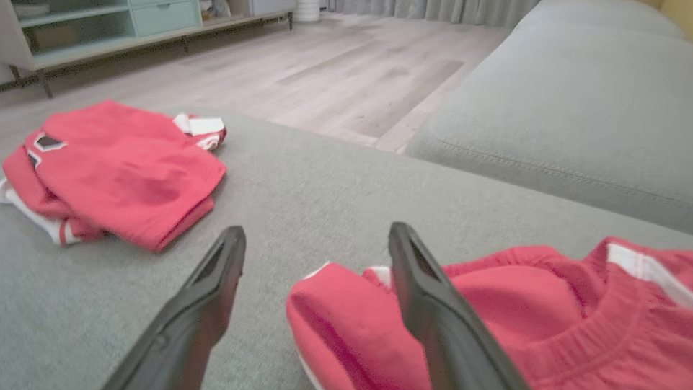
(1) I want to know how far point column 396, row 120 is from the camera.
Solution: The distance between the lens and point column 396, row 120 is 143.3 centimetres.
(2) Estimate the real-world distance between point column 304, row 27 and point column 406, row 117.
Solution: The 3D distance between point column 304, row 27 and point column 406, row 117 comes to 207.7 centimetres.
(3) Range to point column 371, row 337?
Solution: Point column 371, row 337 is at a depth of 13.1 centimetres.
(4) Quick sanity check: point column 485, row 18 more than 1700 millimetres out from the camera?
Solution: yes
